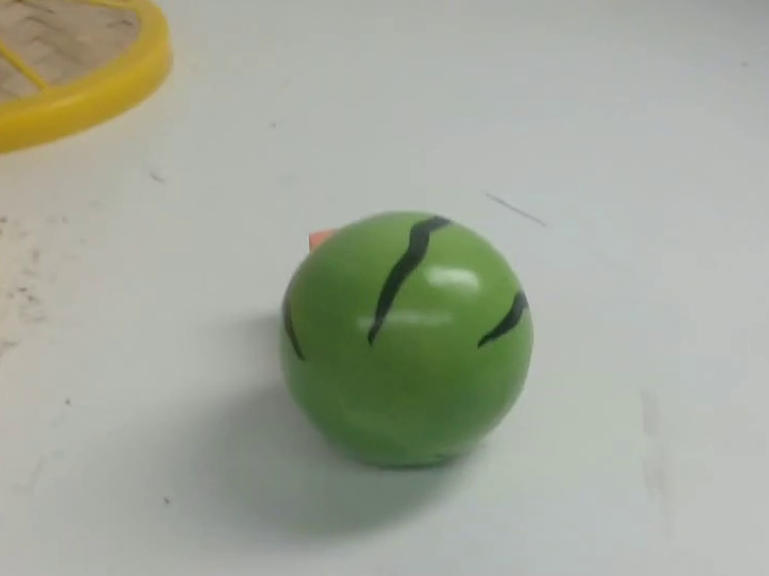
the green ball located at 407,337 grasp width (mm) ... 72
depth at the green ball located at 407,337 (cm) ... 25.5
